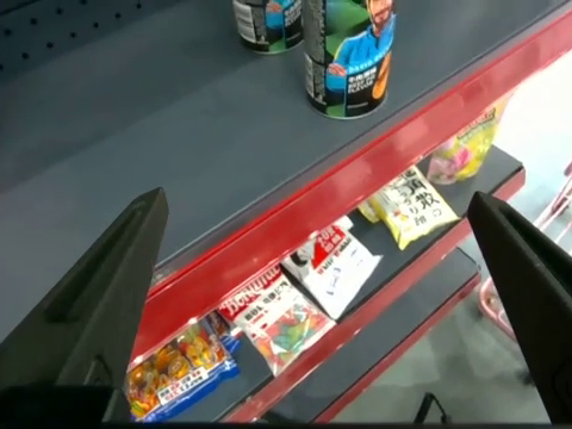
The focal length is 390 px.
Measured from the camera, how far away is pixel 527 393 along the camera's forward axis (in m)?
1.02

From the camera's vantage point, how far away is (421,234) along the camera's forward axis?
70.2cm

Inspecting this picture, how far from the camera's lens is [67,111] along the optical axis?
364mm

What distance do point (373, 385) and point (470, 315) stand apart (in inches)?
13.89

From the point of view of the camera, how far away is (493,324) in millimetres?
1036

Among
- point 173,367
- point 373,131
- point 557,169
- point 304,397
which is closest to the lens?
point 373,131

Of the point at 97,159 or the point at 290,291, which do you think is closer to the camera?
the point at 97,159

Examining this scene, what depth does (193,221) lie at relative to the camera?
27.4 centimetres

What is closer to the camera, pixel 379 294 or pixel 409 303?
pixel 379 294

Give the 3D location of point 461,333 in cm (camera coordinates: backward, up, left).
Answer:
(-109.5, -33.8, -50.2)

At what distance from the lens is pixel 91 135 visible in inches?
13.39

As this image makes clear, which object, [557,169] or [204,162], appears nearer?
[204,162]

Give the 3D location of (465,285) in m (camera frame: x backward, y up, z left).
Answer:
(-1.080, -0.199, -0.503)

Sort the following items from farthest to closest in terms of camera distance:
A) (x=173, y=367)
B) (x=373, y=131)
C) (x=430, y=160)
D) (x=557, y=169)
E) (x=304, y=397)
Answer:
1. (x=557, y=169)
2. (x=304, y=397)
3. (x=430, y=160)
4. (x=173, y=367)
5. (x=373, y=131)

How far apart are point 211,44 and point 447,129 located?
0.797ft

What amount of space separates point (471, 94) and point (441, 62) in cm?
3.8

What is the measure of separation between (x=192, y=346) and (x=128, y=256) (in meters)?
0.56

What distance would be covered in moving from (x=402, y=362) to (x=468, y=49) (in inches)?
36.13

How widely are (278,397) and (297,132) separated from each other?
47.7cm

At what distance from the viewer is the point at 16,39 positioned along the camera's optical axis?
0.38 meters

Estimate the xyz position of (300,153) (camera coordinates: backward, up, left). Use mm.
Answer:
(-296, 46, -12)

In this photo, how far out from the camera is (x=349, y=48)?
257 mm

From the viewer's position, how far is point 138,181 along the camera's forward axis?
0.30 metres
